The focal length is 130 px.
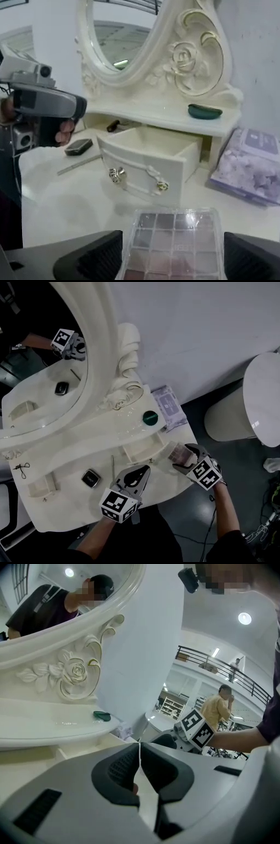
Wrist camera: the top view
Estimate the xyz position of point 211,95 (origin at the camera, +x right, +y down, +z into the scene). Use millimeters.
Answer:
(143, -101, 241)

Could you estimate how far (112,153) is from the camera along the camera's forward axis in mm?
189

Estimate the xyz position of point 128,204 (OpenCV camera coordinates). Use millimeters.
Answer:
(-19, 94, 174)

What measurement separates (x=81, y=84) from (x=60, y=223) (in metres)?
0.66

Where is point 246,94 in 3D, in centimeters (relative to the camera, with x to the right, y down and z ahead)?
(21.3, -11.0, 21.2)

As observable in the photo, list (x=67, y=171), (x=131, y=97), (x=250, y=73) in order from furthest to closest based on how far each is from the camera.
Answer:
(x=131, y=97), (x=67, y=171), (x=250, y=73)

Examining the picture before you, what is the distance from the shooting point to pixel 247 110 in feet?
0.72

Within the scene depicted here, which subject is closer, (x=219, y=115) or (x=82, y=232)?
(x=82, y=232)

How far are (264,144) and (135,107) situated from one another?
0.879ft

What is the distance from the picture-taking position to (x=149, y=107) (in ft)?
0.94

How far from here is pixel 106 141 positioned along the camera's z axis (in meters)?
0.20

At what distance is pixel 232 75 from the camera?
0.22m

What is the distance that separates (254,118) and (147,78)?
294 millimetres

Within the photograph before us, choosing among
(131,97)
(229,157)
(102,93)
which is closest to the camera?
(229,157)

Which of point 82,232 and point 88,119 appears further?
point 88,119

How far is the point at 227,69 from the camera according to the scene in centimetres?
20.5

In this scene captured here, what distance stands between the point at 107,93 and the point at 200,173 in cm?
48.6

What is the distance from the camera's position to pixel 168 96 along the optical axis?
33.2 cm

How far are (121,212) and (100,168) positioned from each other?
5.24 inches

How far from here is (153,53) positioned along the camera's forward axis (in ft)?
0.99

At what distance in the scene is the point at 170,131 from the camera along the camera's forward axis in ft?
0.77

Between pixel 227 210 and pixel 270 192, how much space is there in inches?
2.46

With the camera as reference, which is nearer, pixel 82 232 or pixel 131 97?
pixel 82 232
